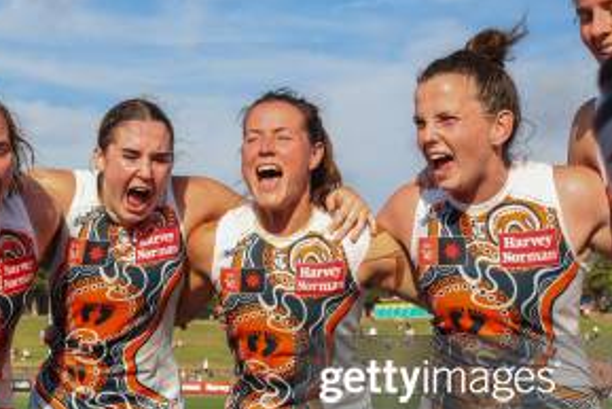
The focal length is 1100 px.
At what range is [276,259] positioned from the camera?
4.87m

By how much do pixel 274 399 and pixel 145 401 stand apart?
599 mm

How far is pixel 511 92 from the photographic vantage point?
4715mm

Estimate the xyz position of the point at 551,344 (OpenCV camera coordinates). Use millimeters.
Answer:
(966, 556, 4466)

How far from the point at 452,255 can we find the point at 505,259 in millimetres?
210

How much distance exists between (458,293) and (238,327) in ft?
3.26

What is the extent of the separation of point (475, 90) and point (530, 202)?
1.66 ft

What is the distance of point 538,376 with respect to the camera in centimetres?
441

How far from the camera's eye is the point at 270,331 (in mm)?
4795

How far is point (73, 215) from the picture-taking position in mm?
4990

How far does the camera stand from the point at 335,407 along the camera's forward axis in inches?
189

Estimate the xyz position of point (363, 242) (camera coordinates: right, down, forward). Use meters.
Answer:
(0.25, 0.17, 4.92)

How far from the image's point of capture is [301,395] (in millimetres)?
4787

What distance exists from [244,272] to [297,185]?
17.9 inches

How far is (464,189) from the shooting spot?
457 cm

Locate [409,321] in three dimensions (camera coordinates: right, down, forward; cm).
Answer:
(565, 641, 6106)

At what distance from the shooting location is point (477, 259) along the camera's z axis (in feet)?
14.7

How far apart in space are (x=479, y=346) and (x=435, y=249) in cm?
43
